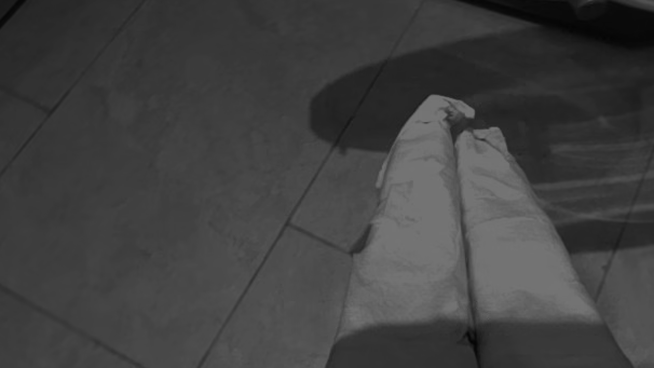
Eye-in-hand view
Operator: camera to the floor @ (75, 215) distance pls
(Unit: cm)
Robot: ~82.3 centimeters.
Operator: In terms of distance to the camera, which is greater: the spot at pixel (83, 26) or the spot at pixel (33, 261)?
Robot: The spot at pixel (83, 26).
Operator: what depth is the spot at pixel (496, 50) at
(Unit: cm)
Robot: ~85.1 centimeters.
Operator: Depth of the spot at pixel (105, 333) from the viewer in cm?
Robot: ~75.7 centimeters.
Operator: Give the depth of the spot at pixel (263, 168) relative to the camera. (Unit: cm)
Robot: ~82.4 centimeters.
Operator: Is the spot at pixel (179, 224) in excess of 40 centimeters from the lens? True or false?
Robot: True.
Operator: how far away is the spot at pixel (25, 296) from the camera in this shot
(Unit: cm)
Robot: ~78.5 centimeters.
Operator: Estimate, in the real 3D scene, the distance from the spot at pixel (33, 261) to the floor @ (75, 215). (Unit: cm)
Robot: ~6.6 centimeters.
